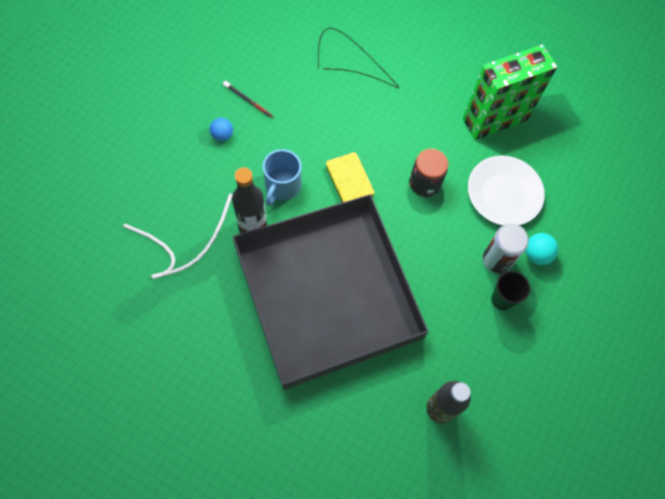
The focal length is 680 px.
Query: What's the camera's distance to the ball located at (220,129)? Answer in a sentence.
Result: The estimated depth of the ball located at (220,129) from the camera is 1.47 m.
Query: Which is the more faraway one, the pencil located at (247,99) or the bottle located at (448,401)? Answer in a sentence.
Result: For the pencil located at (247,99) versus the bottle located at (448,401), the deeper object is the pencil.
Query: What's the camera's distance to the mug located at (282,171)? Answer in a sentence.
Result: Along the camera's viewing axis, the mug located at (282,171) is 1.49 m out.
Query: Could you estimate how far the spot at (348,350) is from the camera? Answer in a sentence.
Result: Measured from the camera, the spot at (348,350) is 1.35 m away.
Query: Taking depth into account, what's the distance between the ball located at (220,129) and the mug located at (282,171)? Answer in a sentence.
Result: The straight-line distance between the ball located at (220,129) and the mug located at (282,171) is 0.16 m.
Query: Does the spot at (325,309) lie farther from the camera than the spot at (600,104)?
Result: no
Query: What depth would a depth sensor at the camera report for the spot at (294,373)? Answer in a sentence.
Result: From the look of it, the spot at (294,373) is 1.33 m from the camera.
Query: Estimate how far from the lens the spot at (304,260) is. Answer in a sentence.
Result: Measured from the camera, the spot at (304,260) is 1.41 m away.
